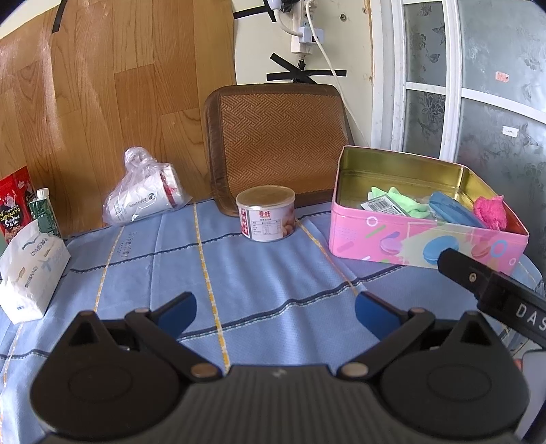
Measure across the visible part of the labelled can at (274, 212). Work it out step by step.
True size ~ 7.4 cm
Endpoints: (239, 215), (294, 211)
Apparent size = sqrt((294 - 239)**2 + (215 - 211)**2) = 55 px
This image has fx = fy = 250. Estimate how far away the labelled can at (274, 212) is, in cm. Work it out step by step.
Distance = focal length * true size / apparent size = 250 * 7.4 / 55 = 33.6 cm
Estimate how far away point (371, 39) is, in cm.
54.0
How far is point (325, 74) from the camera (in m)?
0.548
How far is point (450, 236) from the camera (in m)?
0.251
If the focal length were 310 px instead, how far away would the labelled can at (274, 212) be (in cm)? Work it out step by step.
Distance = focal length * true size / apparent size = 310 * 7.4 / 55 = 41.7 cm
